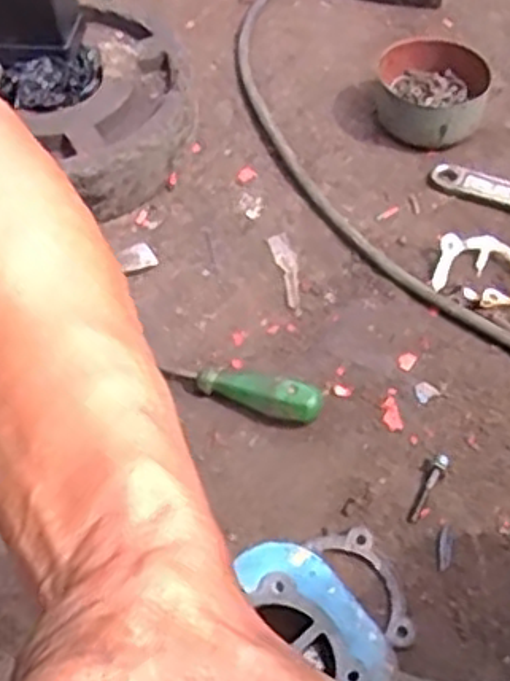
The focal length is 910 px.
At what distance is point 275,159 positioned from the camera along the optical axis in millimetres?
799

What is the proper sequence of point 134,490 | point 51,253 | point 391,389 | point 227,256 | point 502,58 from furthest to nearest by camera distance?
point 502,58 → point 227,256 → point 391,389 → point 51,253 → point 134,490

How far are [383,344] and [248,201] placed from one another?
0.182m

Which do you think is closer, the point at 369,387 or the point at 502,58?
the point at 369,387

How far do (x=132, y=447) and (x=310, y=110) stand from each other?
2.127 ft

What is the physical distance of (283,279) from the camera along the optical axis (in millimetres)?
726

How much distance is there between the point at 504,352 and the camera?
2.209 feet

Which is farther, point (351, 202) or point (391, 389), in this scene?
point (351, 202)

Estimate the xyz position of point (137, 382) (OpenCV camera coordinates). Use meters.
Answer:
(-0.035, 0.012, 0.273)

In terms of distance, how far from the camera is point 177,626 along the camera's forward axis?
0.184 m

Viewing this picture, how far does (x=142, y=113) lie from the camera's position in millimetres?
783

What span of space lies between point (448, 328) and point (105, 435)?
482 millimetres

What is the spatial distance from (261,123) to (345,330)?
0.238 m

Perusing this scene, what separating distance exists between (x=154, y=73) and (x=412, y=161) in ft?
0.789

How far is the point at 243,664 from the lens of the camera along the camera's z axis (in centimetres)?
17.9

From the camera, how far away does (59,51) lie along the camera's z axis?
0.761 meters

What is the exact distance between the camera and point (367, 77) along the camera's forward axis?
853 millimetres

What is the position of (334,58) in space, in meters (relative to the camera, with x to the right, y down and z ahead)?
(0.079, -0.278, 0.881)

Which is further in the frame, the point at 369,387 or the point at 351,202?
the point at 351,202

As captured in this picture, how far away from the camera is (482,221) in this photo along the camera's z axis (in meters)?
0.755

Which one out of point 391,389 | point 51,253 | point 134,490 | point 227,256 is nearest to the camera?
point 134,490

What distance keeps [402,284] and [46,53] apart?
1.165 feet

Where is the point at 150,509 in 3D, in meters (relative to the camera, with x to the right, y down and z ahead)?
(-0.026, 0.042, 0.229)
